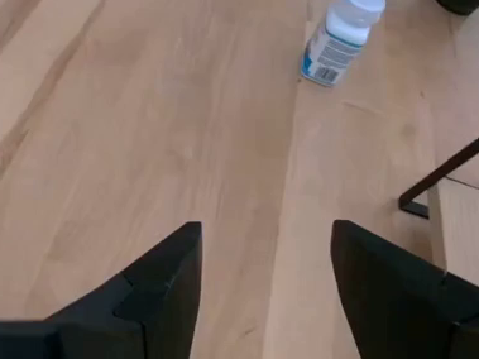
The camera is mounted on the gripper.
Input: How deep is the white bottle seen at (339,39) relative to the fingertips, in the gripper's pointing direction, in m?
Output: Approx. 0.258 m.
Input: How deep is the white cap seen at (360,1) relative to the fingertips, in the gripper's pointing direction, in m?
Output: Approx. 0.251 m.
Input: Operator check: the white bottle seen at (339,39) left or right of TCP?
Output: Right, no doubt.
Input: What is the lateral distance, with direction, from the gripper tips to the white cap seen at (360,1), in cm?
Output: Approximately 9.4 cm to the right.
